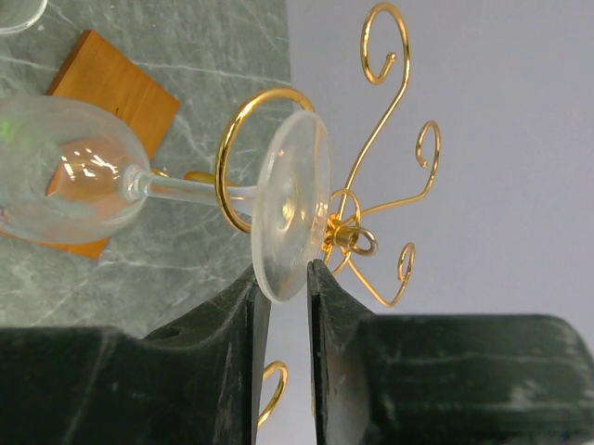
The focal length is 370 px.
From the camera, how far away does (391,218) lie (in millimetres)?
617

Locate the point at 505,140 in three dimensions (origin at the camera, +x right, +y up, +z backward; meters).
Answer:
(0.256, 0.101, -0.460)

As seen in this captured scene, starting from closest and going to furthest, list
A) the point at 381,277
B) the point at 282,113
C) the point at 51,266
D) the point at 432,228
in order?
the point at 51,266 → the point at 432,228 → the point at 282,113 → the point at 381,277

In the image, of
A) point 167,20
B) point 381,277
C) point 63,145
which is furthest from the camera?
point 381,277

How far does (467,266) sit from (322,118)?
1.102ft

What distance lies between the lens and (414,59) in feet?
1.600

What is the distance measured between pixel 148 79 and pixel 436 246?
47.0 centimetres

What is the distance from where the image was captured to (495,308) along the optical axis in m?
0.565

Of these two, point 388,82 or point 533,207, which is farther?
point 388,82

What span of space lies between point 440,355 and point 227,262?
0.608m

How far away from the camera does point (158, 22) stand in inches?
16.48

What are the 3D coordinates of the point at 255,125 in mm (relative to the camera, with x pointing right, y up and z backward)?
(-78, 152, -587)

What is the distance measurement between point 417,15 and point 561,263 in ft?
1.233

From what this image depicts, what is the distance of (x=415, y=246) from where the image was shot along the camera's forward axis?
0.609 m

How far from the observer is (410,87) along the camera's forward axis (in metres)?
0.506

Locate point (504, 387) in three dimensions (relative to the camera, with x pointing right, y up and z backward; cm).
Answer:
(1.9, -1.6, -3.4)

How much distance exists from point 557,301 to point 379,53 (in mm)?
427

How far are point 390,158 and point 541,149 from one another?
0.204 m

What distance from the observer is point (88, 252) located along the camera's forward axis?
0.407 metres

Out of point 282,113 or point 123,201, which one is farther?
point 282,113

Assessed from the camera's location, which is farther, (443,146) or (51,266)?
(443,146)

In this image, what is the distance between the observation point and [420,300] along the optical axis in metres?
0.649

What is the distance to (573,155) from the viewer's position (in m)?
0.422
